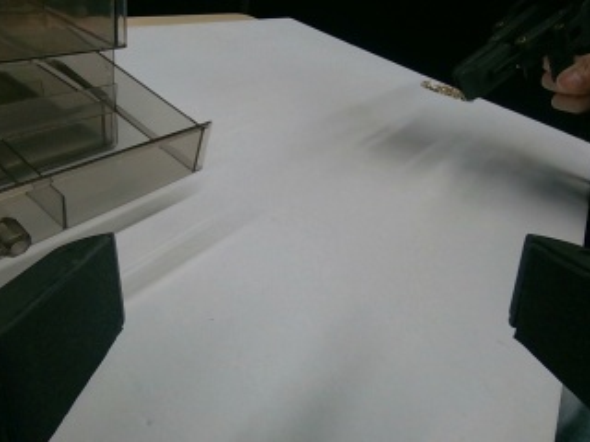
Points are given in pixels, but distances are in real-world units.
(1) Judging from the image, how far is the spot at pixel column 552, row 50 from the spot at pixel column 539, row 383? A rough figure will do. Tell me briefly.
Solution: About 23 cm.
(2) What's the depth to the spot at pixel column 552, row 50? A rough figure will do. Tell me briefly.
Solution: Approximately 29 cm.
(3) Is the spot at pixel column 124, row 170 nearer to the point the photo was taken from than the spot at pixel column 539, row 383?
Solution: yes
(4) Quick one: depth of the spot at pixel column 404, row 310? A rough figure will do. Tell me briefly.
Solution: Maybe 22 cm.
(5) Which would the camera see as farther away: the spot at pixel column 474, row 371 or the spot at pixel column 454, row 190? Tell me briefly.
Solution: The spot at pixel column 454, row 190, I'd say.
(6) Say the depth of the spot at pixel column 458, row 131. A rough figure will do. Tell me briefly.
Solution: Roughly 45 cm from the viewpoint.
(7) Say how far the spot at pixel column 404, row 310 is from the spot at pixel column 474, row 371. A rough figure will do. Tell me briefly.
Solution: approx 4 cm
